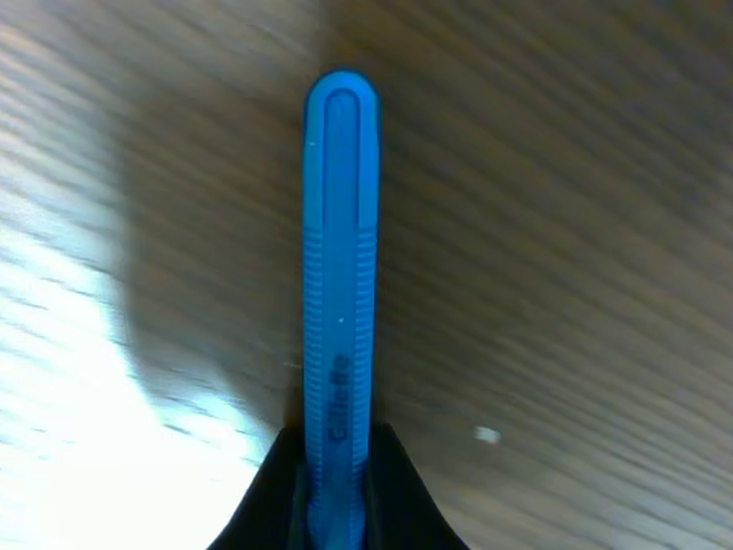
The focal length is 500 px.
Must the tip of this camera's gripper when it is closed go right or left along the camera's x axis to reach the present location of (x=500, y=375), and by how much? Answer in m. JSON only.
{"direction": "right", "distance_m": 0.034}

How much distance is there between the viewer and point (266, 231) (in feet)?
0.256

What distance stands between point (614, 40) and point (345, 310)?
5.4cm

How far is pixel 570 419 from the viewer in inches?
3.90

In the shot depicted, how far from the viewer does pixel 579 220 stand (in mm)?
83

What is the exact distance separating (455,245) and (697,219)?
4.0 cm

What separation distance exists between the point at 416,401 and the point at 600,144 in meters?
0.053

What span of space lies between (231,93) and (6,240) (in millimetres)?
43

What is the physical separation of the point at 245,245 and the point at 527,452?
0.069m

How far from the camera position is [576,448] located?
102 millimetres

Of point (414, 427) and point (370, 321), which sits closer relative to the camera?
point (370, 321)

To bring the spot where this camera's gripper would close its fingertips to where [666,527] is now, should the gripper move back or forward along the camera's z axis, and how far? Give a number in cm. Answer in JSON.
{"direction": "forward", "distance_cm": 1.9}

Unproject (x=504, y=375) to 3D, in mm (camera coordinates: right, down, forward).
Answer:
(25, 18, 93)

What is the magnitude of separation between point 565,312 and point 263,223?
54 millimetres

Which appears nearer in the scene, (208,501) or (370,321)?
(370,321)

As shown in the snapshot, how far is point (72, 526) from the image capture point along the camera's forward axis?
0.097m

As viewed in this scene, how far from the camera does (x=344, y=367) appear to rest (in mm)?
74

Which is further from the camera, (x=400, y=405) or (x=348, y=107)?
(x=400, y=405)

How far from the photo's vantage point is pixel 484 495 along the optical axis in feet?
0.343

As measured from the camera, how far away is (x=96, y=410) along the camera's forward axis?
0.285ft

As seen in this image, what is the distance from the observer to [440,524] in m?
0.060

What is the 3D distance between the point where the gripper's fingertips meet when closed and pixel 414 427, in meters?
0.019

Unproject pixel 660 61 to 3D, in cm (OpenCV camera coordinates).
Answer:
(4.2, -3.1, 7.5)

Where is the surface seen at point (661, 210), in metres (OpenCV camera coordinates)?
(0.048, -0.011, 0.084)

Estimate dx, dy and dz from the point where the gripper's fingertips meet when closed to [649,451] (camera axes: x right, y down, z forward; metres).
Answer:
(0.066, 0.002, 0.010)
